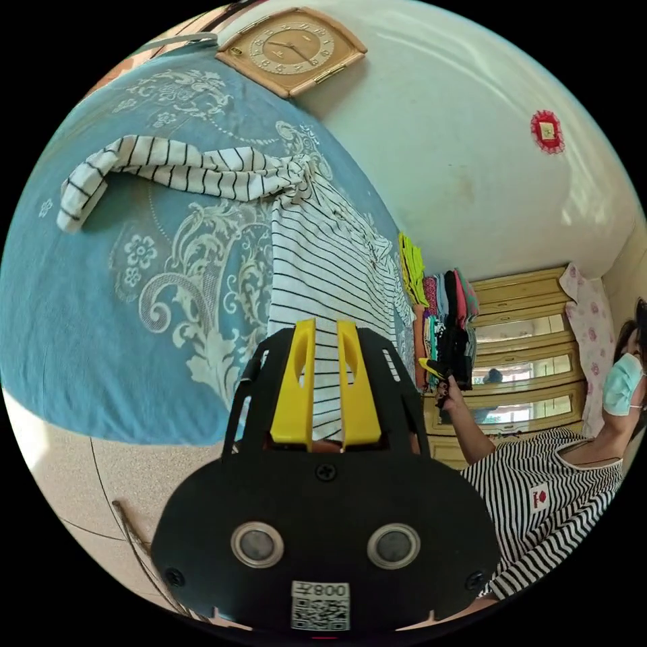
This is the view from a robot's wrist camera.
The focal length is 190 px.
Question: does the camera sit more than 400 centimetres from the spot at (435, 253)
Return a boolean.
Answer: false

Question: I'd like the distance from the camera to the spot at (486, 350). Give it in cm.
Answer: 206.5 centimetres

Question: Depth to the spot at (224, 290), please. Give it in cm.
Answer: 33.4 centimetres

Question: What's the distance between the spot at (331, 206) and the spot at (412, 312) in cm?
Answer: 100.4 centimetres

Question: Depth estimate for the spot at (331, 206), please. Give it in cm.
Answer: 67.5 centimetres

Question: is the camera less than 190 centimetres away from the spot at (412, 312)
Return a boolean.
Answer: true

